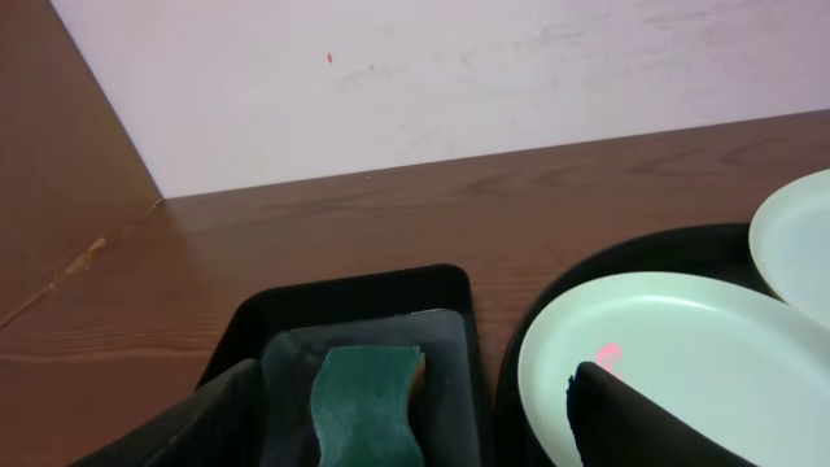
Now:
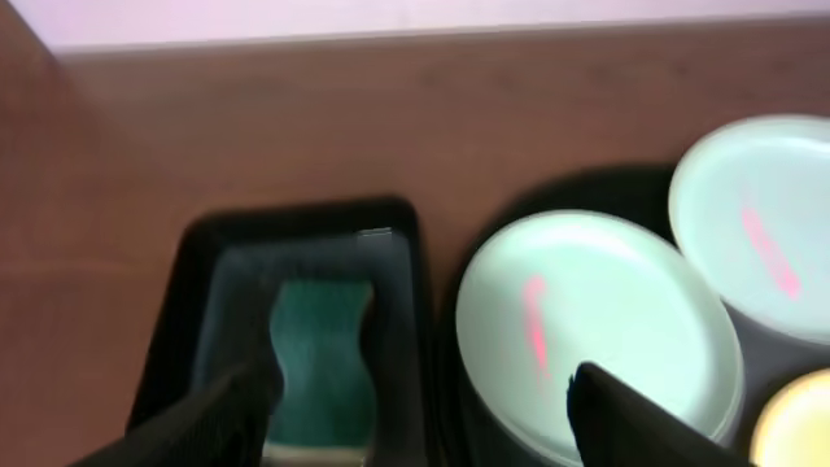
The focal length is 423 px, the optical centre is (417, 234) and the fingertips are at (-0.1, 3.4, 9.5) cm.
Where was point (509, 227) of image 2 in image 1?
[567, 291]
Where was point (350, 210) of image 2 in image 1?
[399, 276]
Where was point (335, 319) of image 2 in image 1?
[381, 383]
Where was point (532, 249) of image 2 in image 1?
[596, 314]
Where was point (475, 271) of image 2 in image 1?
[535, 335]
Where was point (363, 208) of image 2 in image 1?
[413, 274]
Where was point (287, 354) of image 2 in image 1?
[326, 424]
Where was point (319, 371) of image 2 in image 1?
[360, 439]
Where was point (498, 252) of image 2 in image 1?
[558, 317]
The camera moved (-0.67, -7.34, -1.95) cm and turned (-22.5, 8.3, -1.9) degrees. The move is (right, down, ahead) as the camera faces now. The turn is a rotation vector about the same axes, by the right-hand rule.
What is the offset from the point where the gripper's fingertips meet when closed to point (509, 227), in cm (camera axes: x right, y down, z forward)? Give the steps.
Same point in image 1: (567, 291)
Lens distortion: small
Without the rotation = (567, 291) rotated by (22.5, -8.3, 1.9) degrees = (504, 127)
Parallax in y = 127 - 227 = -100 px
Pixels from centre = 127 - 234 = -107 px
Depth = (focal length × move down - pixels from centre × move ahead) / parallax = (423 × (-7.34) - (-107) × (-1.95)) / (-100) = (-3104.82 - 208.65) / (-100) = -3313.47 / (-100) = 33.1 cm
Right of the camera = (x - centre x) × depth / focal length = (509 - 417) × 33.1 / 423 = 7.2 cm
Down from the camera = (y - centre y) × depth / focal length = (227 - 234) × 33.1 / 423 = -0.5 cm
From the fingertips = (right, down, depth) - fingertips = (7.2, -0.5, 33.1) - (-0.1, 3.4, 9.5) = (7.3, -3.9, 23.6) cm
Would the fingertips close on that exact spot? no
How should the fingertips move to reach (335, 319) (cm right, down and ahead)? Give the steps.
Same point in image 1: (381, 383)
Lens distortion: small
Without the rotation = (381, 383) rotated by (22.5, -8.3, 1.9) degrees = (319, 210)
Parallax in y = 210 - 319 = -109 px
Pixels from centre = 210 - 234 = -24 px
Depth = (focal length × move down - pixels from centre × move ahead) / parallax = (423 × (-7.34) - (-24) × (-1.95)) / (-109) = (-3104.82 - 46.8) / (-109) = -3151.62 / (-109) = 28.9 cm
Right of the camera = (x - centre x) × depth / focal length = (335 - 417) × 28.9 / 423 = -5.6 cm
Down from the camera = (y - centre y) × depth / focal length = (319 - 234) × 28.9 / 423 = 5.8 cm
From the fingertips = (right, down, depth) - fingertips = (-5.6, 5.8, 28.9) - (-0.1, 3.4, 9.5) = (-5.5, 2.4, 19.4) cm
Would the fingertips close on that exact spot? no
